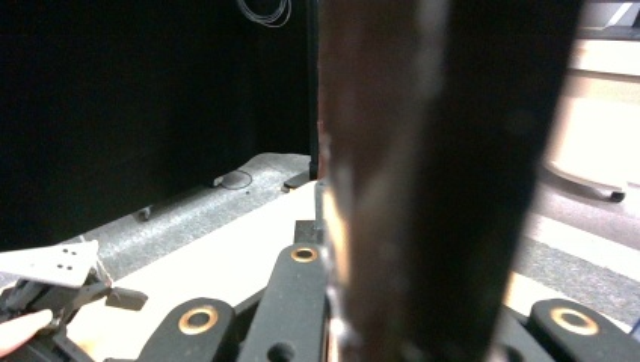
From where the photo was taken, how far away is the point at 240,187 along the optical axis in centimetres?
175.7

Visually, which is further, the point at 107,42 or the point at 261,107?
the point at 261,107

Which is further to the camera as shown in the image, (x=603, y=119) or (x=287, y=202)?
(x=603, y=119)

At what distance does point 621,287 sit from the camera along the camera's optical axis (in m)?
1.08

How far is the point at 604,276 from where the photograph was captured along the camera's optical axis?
3.669 ft

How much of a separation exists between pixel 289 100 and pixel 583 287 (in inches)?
54.58

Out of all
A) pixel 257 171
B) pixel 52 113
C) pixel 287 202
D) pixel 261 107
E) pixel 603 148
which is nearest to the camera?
pixel 287 202

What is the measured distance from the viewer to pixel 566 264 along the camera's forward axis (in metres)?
1.18

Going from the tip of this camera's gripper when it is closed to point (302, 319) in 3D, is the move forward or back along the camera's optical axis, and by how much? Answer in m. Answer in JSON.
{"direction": "back", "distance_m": 0.052}

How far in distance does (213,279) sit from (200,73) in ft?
3.63

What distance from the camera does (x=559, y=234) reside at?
131.3 centimetres

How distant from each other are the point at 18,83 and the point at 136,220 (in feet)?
2.44

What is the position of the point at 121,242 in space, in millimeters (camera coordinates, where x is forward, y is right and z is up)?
(1394, -843, -259)

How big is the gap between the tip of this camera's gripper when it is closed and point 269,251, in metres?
0.39

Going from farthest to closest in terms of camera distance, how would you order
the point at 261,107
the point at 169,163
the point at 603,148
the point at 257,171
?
the point at 257,171 → the point at 261,107 → the point at 169,163 → the point at 603,148

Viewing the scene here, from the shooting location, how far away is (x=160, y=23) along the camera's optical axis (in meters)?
1.15

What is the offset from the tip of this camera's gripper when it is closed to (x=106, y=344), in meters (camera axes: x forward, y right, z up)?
(0.253, -0.247, -0.175)

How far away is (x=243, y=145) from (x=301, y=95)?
38.0 centimetres

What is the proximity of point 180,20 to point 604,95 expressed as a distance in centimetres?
148.9

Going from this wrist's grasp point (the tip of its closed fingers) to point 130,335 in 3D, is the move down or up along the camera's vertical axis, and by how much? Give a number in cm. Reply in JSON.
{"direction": "down", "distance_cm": 16.9}

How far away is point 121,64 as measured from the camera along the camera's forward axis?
1104 mm

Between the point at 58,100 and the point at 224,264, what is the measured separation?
950mm

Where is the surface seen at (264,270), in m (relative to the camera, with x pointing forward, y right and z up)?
(0.453, -0.074, -0.123)

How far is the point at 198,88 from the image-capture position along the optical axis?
1.35m

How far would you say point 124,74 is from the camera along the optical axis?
1125 millimetres

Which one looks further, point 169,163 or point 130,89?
point 169,163

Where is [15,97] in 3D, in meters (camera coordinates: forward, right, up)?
(0.938, -0.872, 0.244)
